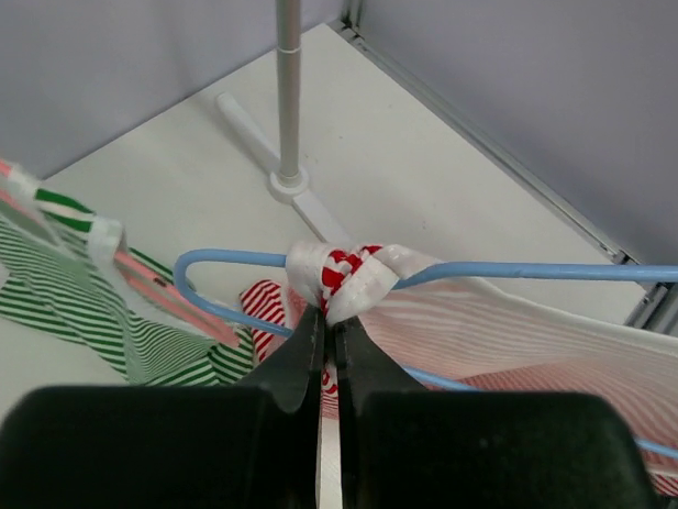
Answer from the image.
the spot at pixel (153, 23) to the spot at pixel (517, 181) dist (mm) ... 574
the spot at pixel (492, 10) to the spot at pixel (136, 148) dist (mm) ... 558
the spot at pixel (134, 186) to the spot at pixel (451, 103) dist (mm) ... 545
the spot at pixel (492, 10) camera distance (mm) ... 618
